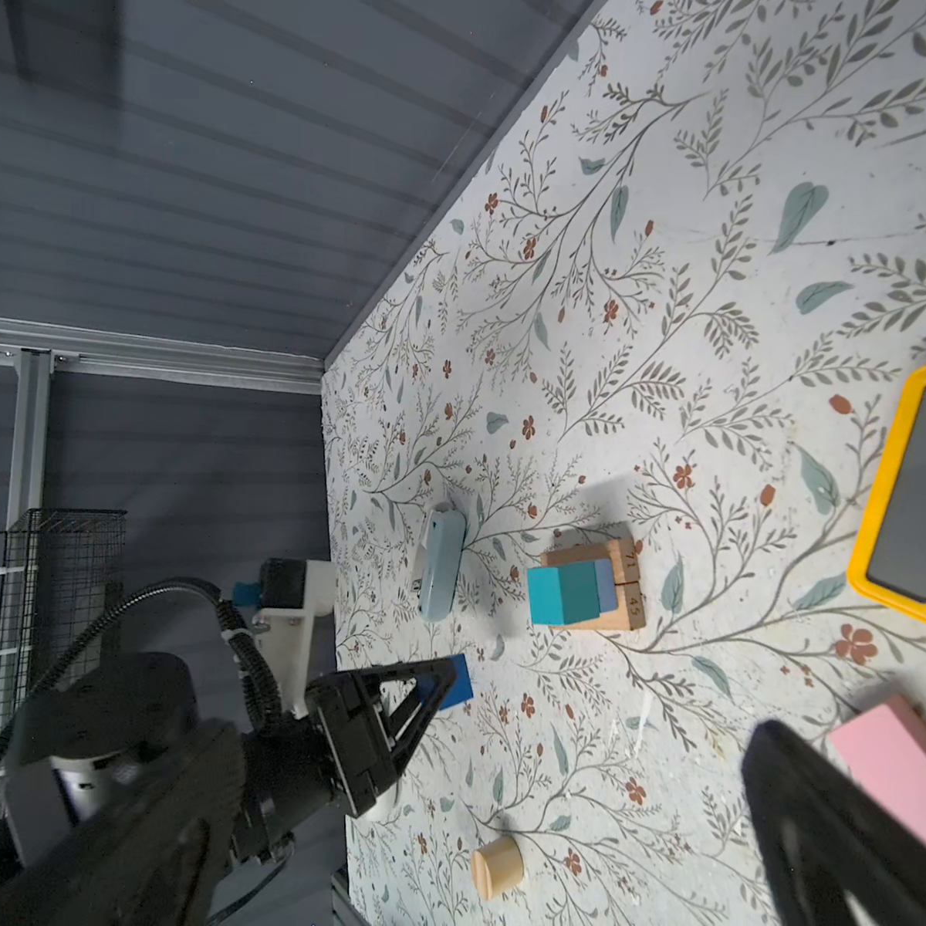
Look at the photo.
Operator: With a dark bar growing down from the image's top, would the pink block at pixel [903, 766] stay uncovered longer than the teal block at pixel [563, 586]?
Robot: yes
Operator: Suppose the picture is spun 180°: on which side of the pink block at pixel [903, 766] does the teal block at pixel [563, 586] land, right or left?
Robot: right
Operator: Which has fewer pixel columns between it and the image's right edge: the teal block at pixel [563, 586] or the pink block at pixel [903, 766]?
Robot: the pink block
